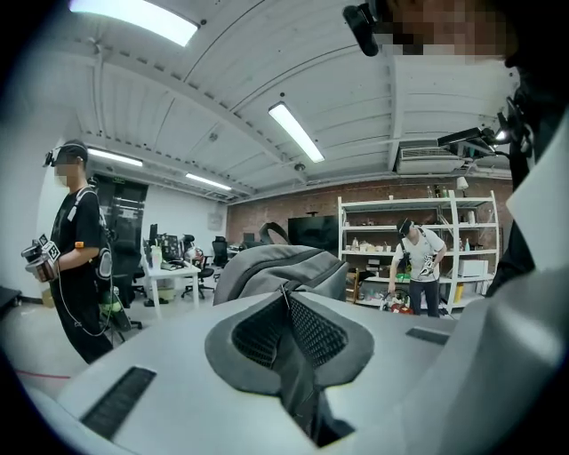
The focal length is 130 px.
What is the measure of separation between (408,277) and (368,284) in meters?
0.88

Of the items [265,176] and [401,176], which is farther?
[265,176]

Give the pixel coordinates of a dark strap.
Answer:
[297, 382]

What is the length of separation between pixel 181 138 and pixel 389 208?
166.64 inches

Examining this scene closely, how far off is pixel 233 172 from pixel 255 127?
184.1 cm

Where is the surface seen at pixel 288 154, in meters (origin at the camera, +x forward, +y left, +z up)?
(2.629, -0.045, 1.535)

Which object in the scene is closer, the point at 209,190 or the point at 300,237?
the point at 300,237

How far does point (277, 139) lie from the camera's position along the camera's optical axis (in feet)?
7.20

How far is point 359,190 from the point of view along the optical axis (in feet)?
9.44

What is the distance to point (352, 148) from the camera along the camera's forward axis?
89.11 inches

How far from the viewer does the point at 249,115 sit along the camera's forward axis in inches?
63.40

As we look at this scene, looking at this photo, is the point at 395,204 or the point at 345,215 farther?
the point at 345,215

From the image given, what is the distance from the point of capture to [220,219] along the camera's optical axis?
5.04m

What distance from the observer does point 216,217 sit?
16.058ft

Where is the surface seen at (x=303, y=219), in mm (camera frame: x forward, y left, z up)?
(3077, -397, 190)

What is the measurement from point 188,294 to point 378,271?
11.926 feet

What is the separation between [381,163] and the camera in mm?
2576

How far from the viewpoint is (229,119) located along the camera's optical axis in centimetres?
150.5
